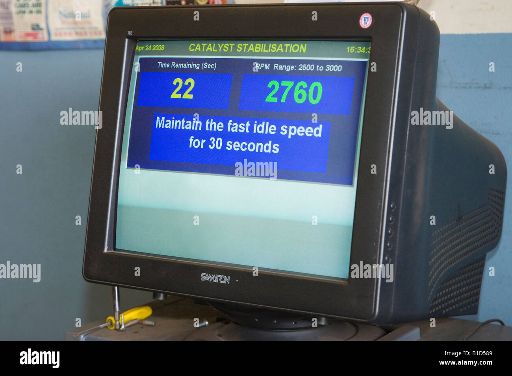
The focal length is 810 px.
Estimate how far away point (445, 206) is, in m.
1.011
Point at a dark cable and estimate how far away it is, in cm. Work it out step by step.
Position in the image: (481, 326)
Edge pixels: (462, 339), (499, 319)
Apparent size = √((499 − 462)² + (339 − 319)²) = 42 px
True size ≈ 5.8 cm
Distance from the camera = focal length × true size / apparent size = 810 × 5.8 / 42 = 111.9 cm
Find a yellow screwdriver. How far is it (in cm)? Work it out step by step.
Position in the image: (125, 317)
Edge pixels: (74, 337), (151, 309)
Apparent size = √((151 − 74)² + (337 − 309)²) = 82 px
True size ≈ 11.4 cm
Distance from the camera = focal length × true size / apparent size = 810 × 11.4 / 82 = 112.6 cm
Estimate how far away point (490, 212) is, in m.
1.165
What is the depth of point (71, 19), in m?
1.494
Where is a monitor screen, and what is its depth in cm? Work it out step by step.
Position in the image: (243, 152)
Edge pixels: (119, 179), (360, 128)
Apparent size = √((360 − 119)² + (179 − 128)²) = 246 px
True size ≈ 30.8 cm
Distance from the camera = focal length × true size / apparent size = 810 × 30.8 / 246 = 101.4 cm
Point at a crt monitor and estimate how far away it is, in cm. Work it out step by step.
Position in the image: (288, 162)
Edge pixels: (101, 116), (501, 214)
Apparent size = √((501 − 101)² + (214 − 116)²) = 412 px
True size ≈ 50.9 cm
Distance from the camera = focal length × true size / apparent size = 810 × 50.9 / 412 = 100.1 cm
